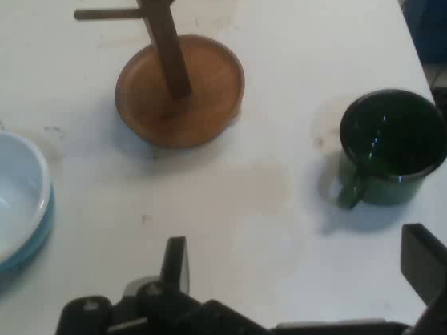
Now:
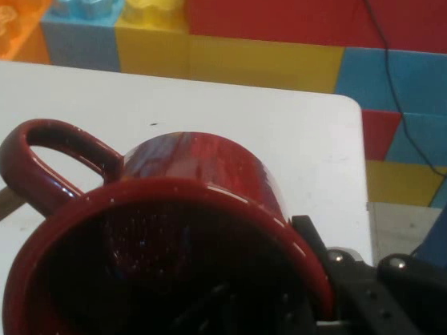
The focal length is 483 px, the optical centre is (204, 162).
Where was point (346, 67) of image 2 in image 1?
out of view
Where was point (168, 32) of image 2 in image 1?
out of view
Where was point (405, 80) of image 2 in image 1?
out of view
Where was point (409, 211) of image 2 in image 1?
out of view
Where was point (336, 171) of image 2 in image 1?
out of view
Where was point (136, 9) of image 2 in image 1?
out of view
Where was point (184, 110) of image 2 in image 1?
out of view
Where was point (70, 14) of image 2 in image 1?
out of view
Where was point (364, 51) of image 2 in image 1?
out of view
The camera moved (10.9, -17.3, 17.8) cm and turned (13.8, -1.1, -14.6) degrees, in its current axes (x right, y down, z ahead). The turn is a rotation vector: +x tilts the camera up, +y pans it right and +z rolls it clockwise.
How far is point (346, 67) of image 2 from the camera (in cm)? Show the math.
In image 1: out of view, so can't triangulate
Depth ≈ 97.2 cm
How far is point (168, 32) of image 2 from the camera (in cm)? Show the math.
In image 1: out of view, so can't triangulate
Depth ≈ 96.0 cm
